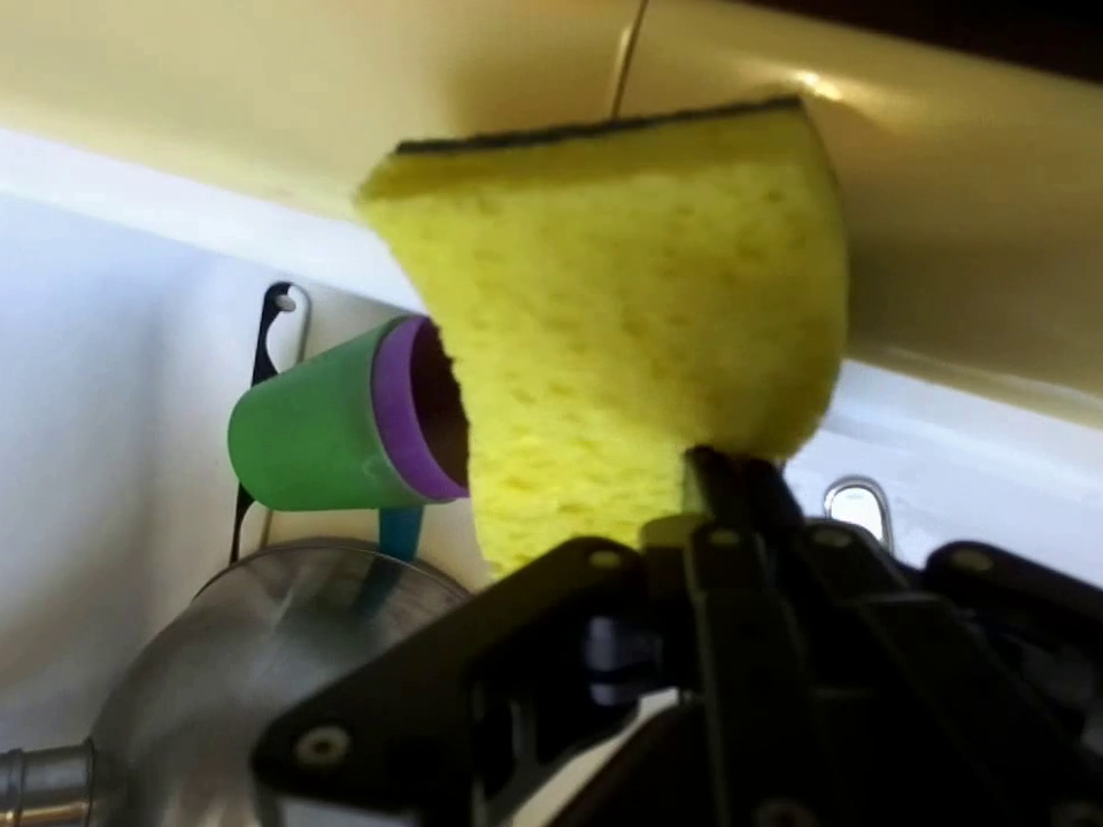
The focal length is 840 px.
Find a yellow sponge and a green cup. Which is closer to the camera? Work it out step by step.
Yellow sponge: pixel (623, 298), depth ≈ 14.3 cm
Green cup: pixel (308, 437), depth ≈ 31.4 cm
Comparison: 14.3 < 31.4
Answer: yellow sponge
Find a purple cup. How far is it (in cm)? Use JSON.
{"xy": [392, 404], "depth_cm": 29.5}
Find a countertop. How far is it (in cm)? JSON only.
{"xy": [1050, 217], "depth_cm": 14.2}
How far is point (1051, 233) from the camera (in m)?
0.14
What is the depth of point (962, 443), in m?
0.18
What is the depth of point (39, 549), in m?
0.35
